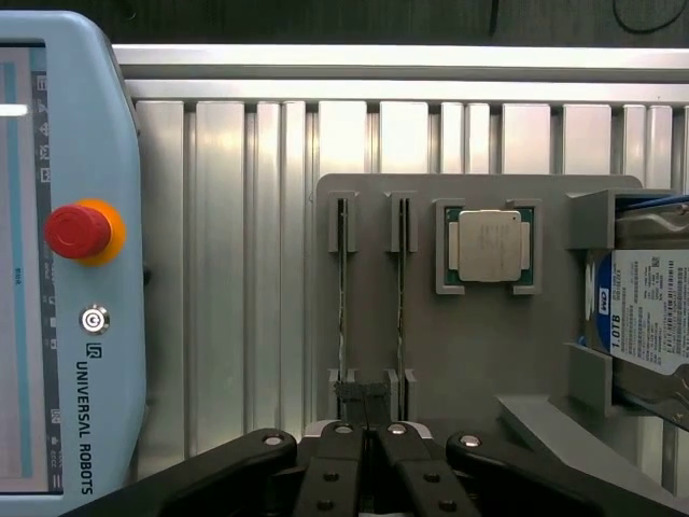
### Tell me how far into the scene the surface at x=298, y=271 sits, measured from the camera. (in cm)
27.8

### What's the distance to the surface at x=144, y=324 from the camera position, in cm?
25.0

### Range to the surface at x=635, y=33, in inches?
44.6

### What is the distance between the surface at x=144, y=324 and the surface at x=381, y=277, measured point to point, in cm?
14.6

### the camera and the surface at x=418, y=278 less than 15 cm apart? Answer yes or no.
no

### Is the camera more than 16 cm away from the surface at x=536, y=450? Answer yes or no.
yes

